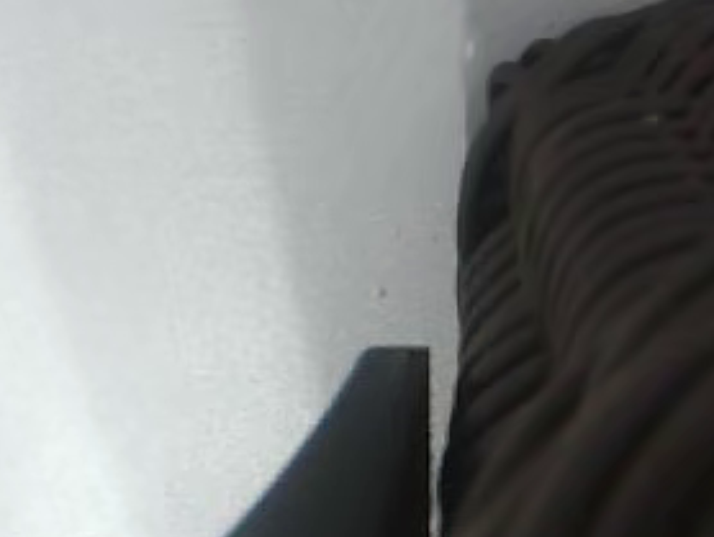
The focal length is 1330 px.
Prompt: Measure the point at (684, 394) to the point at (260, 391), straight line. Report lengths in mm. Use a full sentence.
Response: As the crow flies, the point at (684, 394) to the point at (260, 391) is 104 mm.

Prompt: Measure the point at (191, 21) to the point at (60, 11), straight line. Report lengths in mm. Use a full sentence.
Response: As the crow flies, the point at (191, 21) to the point at (60, 11) is 14 mm.

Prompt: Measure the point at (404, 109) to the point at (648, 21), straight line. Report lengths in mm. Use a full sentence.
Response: As the crow flies, the point at (404, 109) to the point at (648, 21) is 31 mm.

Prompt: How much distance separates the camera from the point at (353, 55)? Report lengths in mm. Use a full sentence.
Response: The point at (353, 55) has a depth from the camera of 154 mm.

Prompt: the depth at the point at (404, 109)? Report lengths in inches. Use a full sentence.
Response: The point at (404, 109) appears at a camera distance of 6.2 in.

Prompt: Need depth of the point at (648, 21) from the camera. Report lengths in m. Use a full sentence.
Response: The point at (648, 21) is at a depth of 0.146 m.

